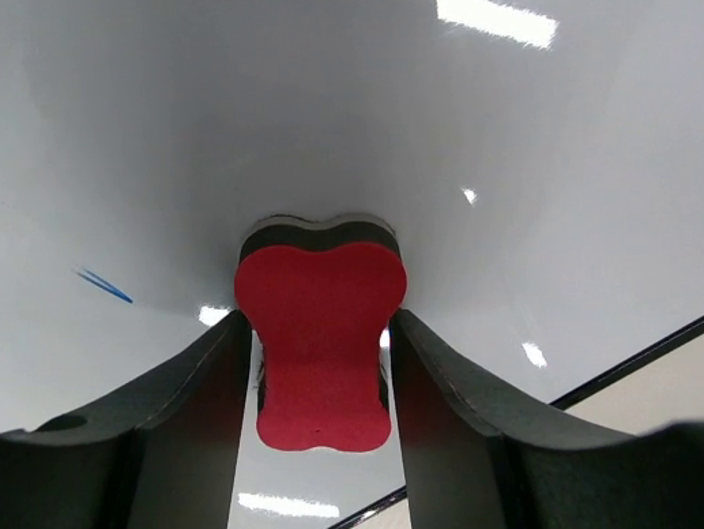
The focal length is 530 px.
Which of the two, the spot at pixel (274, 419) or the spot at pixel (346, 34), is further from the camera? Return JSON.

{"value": "spot at pixel (274, 419)"}

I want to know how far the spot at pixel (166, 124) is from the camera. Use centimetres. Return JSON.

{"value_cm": 12.0}

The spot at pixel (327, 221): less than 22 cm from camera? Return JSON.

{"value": true}

